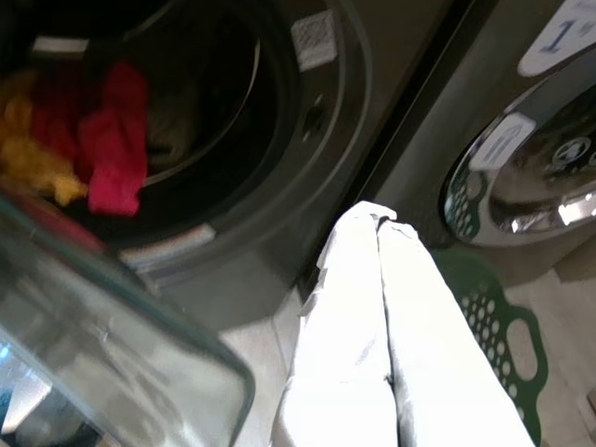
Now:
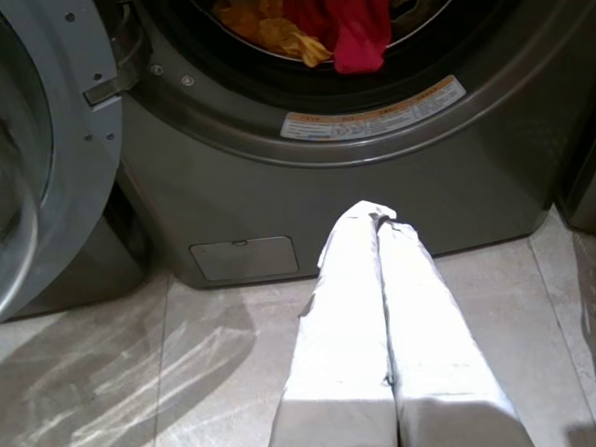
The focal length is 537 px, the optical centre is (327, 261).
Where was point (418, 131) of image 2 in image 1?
[171, 266]
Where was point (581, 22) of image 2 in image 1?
[308, 202]
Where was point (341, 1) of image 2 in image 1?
[97, 139]
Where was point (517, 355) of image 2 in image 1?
[259, 430]
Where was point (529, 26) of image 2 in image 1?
[267, 197]
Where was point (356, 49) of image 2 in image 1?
[111, 191]
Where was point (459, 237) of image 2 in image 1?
[212, 326]
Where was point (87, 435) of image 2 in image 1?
out of view
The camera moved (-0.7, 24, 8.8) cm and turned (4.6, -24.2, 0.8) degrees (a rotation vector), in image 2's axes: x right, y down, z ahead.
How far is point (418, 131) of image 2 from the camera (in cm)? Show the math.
In image 1: (171, 266)
Lens distortion: small
With the camera's turn undone = (171, 266) rotated by (-4.6, 24.2, -0.8) degrees = (403, 310)
Parallax in y = 310 - 131 = 179 px
Pixels from centre = 310 - 261 = 49 px
Depth = (focal length * move down - pixels from centre * move ahead) / parallax = (537 * 24 - 49 * 8.8) / 179 = (12888 - 431.2) / 179 = 12456.8 / 179 = 69.6 cm
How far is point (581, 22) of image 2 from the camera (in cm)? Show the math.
In image 1: (308, 202)
Lens distortion: small
With the camera's turn undone = (308, 202) rotated by (-4.6, 24.2, -0.8) degrees = (545, 242)
Parallax in y = 242 - 22 = 220 px
Pixels from centre = 242 - 261 = -19 px
Depth = (focal length * move down - pixels from centre * move ahead) / parallax = (537 * 24 - (-19) * 8.8) / 220 = (12888 - (-167.2)) / 220 = 13055.2 / 220 = 59.3 cm
